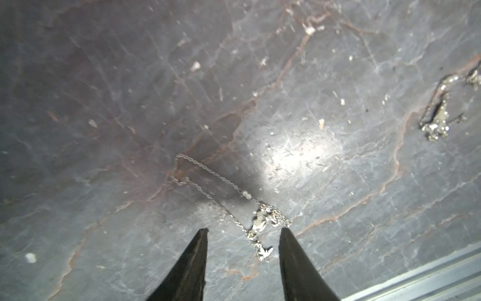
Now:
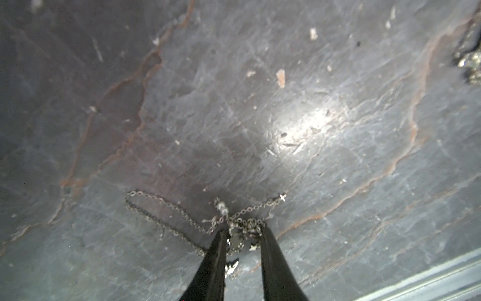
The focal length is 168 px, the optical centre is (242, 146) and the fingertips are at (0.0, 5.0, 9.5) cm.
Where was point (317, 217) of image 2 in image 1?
[332, 219]
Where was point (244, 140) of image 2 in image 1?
[293, 158]
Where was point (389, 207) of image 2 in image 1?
[380, 217]
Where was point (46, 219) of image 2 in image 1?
[147, 197]
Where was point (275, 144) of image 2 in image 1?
[312, 163]
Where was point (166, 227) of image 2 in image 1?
[228, 214]
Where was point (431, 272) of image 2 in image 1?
[408, 275]
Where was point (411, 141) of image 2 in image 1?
[395, 172]
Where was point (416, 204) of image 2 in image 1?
[398, 217]
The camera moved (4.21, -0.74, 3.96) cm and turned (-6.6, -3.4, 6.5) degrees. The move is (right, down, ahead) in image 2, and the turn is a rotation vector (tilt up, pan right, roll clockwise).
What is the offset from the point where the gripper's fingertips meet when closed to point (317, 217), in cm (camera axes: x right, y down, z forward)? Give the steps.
In image 1: (332, 219)
Lens distortion: small
With the camera's turn undone = (332, 219) rotated by (6.6, 3.4, -6.5) degrees = (348, 188)
Shift in x = 348 − 317 = 31 px
Pixels from centre = 348 − 242 = 106 px
Depth = (focal length × move right − pixels from centre × move ahead) / shift = (168 × 4.21 − 106 × 3.96) / 31 = (707.28 − 419.76) / 31 = 287.52 / 31 = 9.3 cm
Right of the camera ≈ 4.1 cm
Down from the camera ≈ 3.7 cm
Offset = (right, down, depth) − fingertips = (4.1, 3.7, 9.3) − (0.0, 5.0, 9.5) = (4.1, -1.3, -0.2) cm
Between the fingers? maybe
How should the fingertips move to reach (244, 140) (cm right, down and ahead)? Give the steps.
In image 1: (293, 158)
Lens distortion: small
With the camera's turn undone = (293, 158) rotated by (6.6, 3.4, -6.5) degrees = (304, 132)
Shift in x = 304 − 244 = 60 px
Pixels from centre = 304 − 242 = 62 px
Depth = (focal length × move right − pixels from centre × move ahead) / shift = (168 × 4.21 − 62 × 3.96) / 60 = (707.28 − 245.52) / 60 = 461.76 / 60 = 7.7 cm
Right of the camera = (x − centre x) × depth / focal length = (244 − 242) × 7.7 / 168 = 0.1 cm
Down from the camera = (y − centre y) × depth / focal length = (140 − 146) × 7.7 / 168 = -0.3 cm
Offset = (right, down, depth) − fingertips = (0.1, -0.3, 7.7) − (0.0, 5.0, 9.5) = (0.1, -5.3, -1.8) cm
Between the fingers? no
